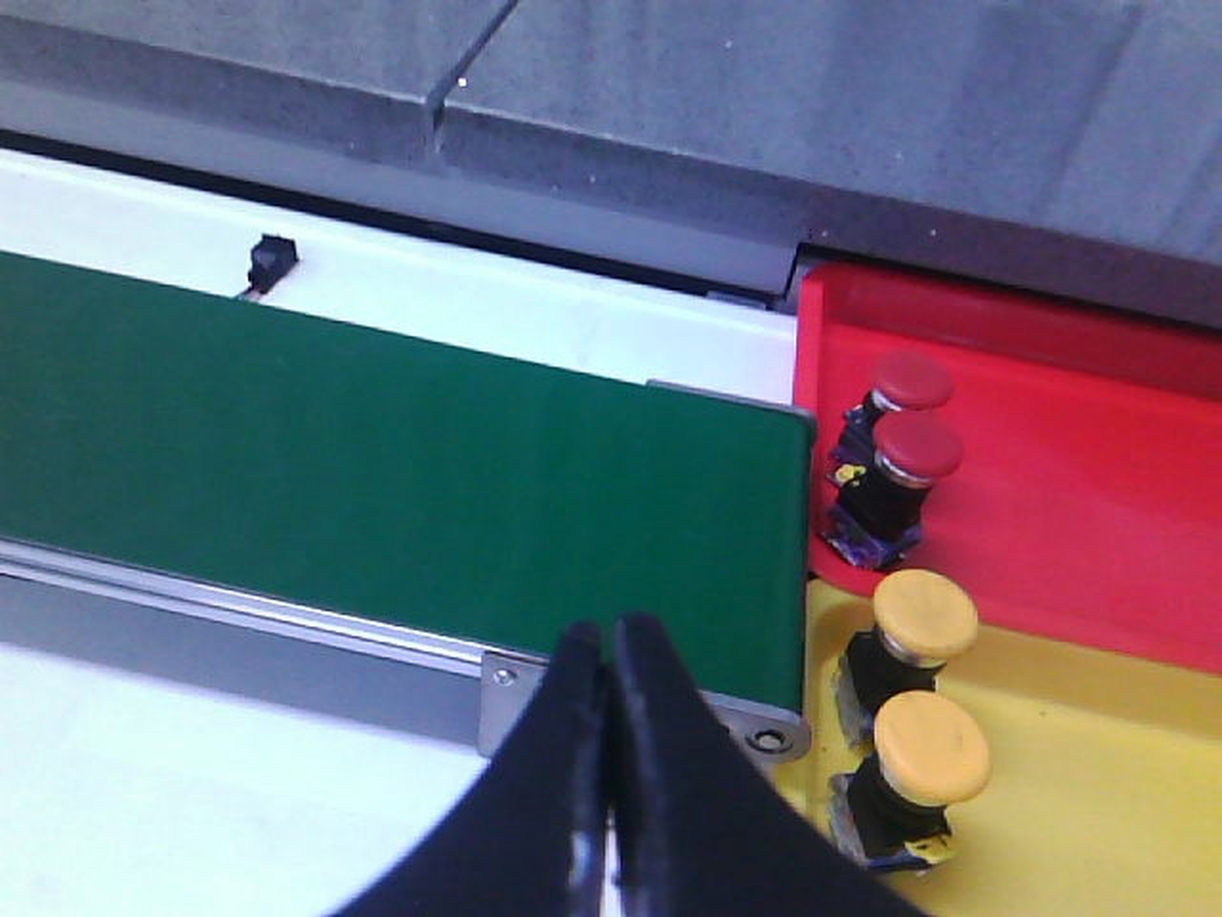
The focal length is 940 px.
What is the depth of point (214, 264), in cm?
56.5
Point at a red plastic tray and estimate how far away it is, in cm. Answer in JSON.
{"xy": [1075, 520], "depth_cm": 48.5}
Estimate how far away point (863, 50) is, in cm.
66.2
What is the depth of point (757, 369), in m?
0.553
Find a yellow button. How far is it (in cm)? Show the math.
Pixel: (930, 746)
Endpoints: (932, 692), (932, 805)
Size in pixels = 805 - 692 = 113 px
Actual size ≈ 3.6 cm
Distance = focal length * actual size / size in pixels = 940 * 3.6 / 113 = 29.9 cm
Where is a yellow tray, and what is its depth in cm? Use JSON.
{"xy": [1096, 820], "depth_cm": 37.0}
